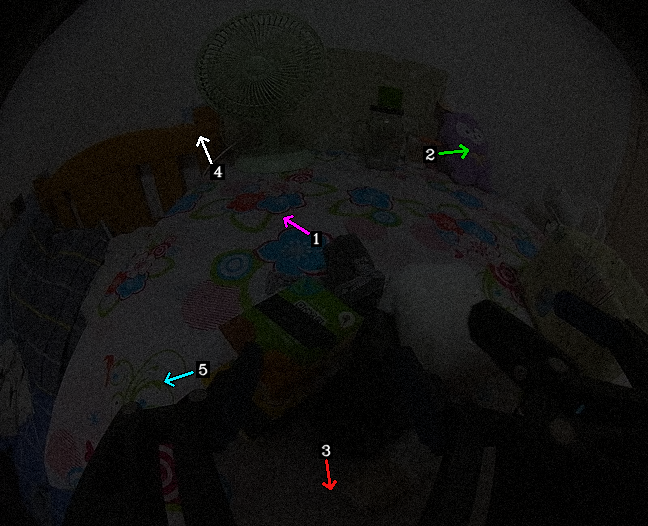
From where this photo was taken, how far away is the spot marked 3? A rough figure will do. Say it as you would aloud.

eleven centimetres

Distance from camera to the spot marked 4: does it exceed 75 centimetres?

no

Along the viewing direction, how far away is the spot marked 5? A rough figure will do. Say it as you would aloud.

fourteen centimetres

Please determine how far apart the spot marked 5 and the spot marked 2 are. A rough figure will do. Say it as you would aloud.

sixty-six centimetres

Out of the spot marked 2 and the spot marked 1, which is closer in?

the spot marked 1

